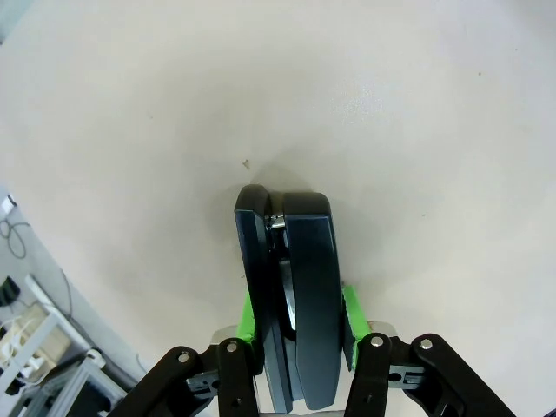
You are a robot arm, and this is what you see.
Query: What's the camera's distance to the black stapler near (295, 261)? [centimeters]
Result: 11.7 cm.
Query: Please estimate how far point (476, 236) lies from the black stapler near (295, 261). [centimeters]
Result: 10.2 cm.
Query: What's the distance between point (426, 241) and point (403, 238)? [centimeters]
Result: 1.4 cm.
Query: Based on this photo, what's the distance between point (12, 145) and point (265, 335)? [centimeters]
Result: 16.8 cm.
